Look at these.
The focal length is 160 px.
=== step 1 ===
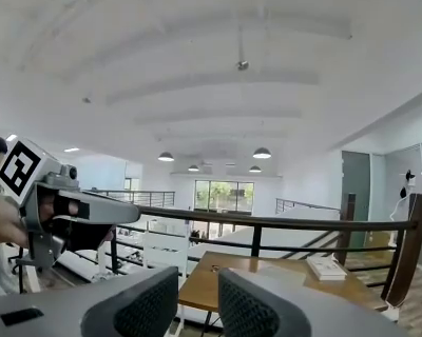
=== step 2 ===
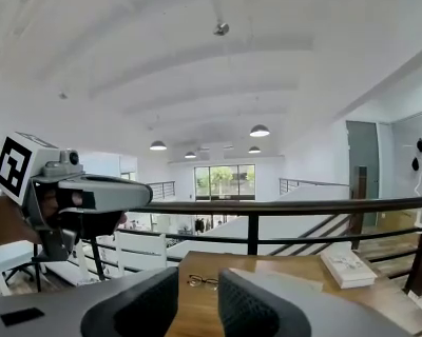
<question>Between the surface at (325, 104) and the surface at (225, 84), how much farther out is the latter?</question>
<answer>4.5 feet</answer>
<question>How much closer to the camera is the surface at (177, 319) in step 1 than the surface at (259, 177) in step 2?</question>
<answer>21.5 feet</answer>
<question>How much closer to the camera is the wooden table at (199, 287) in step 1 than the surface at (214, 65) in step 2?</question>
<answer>9.3 feet</answer>
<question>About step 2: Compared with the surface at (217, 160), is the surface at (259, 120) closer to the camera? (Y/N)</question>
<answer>Y</answer>
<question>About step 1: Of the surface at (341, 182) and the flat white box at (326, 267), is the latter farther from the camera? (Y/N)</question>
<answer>N</answer>
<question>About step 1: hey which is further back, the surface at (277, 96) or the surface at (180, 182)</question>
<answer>The surface at (180, 182)</answer>
